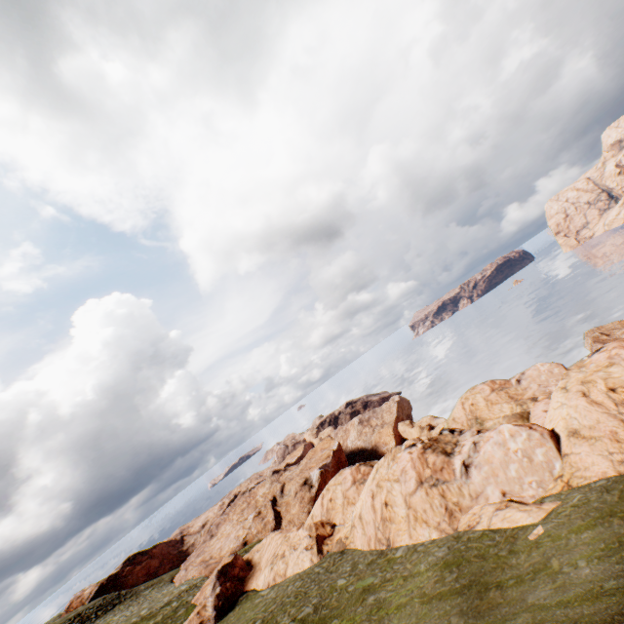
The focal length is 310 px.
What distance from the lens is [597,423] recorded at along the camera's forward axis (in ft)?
66.0

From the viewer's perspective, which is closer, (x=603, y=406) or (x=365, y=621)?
(x=365, y=621)

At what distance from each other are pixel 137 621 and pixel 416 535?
3876cm

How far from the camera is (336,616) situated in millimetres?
18203

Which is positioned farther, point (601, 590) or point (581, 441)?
point (581, 441)

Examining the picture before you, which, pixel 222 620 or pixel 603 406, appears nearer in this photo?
pixel 603 406

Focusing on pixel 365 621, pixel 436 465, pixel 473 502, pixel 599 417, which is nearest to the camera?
pixel 365 621

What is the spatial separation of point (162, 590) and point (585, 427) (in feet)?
209

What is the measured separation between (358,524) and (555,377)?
35.4 metres

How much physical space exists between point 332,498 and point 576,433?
28.2 meters

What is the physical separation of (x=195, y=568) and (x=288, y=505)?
55.7 feet

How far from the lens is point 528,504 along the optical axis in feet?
63.7

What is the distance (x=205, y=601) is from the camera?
105 ft

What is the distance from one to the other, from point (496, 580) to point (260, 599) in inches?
922

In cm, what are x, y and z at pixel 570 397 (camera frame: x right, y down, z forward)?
(1843, 608, 2222)

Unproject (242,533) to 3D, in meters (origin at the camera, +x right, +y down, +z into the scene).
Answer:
(-12.30, 39.12, 55.03)

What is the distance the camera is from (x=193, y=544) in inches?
3044

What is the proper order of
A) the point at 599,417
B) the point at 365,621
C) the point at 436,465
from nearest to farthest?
1. the point at 365,621
2. the point at 599,417
3. the point at 436,465

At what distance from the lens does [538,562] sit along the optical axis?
13492 mm

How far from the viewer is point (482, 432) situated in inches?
1033

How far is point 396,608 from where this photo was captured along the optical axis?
15734 mm

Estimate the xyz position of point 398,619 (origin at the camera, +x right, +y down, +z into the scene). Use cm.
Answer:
(405, 1445, 1466)

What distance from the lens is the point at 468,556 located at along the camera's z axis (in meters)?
17.3
